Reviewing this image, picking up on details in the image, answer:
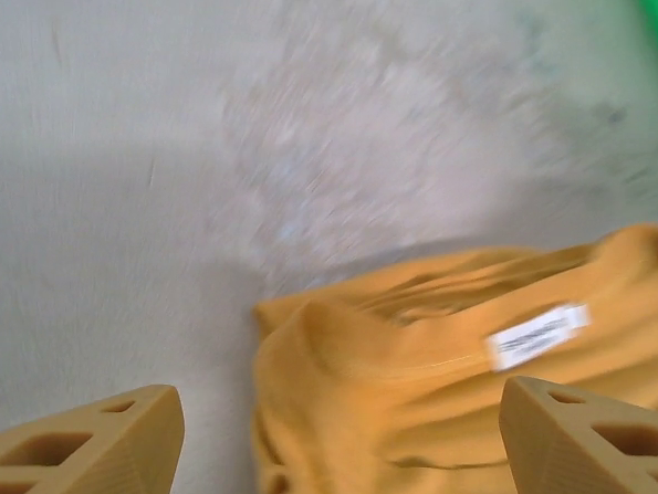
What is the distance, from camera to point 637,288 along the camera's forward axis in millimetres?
200

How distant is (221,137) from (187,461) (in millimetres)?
133

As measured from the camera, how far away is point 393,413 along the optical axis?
17.0cm

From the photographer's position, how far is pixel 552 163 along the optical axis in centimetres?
28.3

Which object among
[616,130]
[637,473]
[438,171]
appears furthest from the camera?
[616,130]

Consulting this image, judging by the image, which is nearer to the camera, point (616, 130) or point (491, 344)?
point (491, 344)

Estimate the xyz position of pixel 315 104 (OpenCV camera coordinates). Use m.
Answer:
(-0.007, -0.073, 0.219)

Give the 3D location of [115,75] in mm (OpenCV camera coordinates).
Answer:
(-91, -73, 182)

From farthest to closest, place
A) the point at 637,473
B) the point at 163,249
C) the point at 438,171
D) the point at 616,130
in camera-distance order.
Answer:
the point at 616,130 > the point at 438,171 > the point at 163,249 > the point at 637,473

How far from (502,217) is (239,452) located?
0.615ft

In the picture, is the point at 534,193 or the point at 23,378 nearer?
the point at 23,378

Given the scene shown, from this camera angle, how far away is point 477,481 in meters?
0.163

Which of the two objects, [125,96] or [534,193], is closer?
[125,96]

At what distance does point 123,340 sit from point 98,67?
0.114m

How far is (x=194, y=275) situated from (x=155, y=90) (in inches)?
3.32

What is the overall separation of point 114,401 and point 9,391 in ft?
0.288

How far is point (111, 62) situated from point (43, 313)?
0.352 ft

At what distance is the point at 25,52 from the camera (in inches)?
6.72

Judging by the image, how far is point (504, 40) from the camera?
0.298m

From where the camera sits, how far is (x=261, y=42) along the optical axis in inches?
8.51

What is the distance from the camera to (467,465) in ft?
0.538

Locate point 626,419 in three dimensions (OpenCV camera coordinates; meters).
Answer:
(0.050, 0.029, 0.071)

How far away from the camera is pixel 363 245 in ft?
0.684
